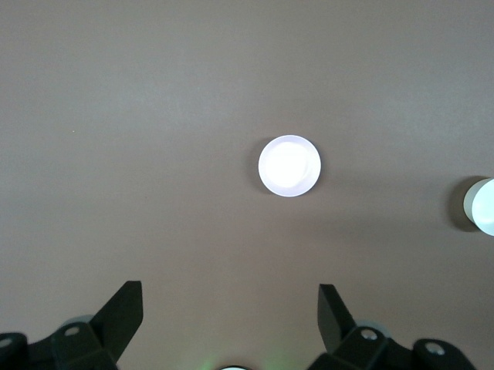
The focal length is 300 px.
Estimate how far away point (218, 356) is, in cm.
70.7
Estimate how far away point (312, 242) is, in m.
0.646
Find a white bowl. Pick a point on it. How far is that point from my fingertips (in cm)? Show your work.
Where the fingertips would meet: at (230, 301), depth ≈ 16.4 cm
White bowl: at (289, 159), depth ≈ 61.7 cm
Ahead = object depth - fingertip depth = 61.7 - 16.4 = 45.3 cm
Right of the fingertips ≈ 9.2 cm
Down from the fingertips ≈ -12.1 cm
Total distance = √(ahead² + right² + down²) = √(45.3² + 9.2² + (-12.1)²) = 47.8 cm
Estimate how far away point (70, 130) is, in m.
0.638
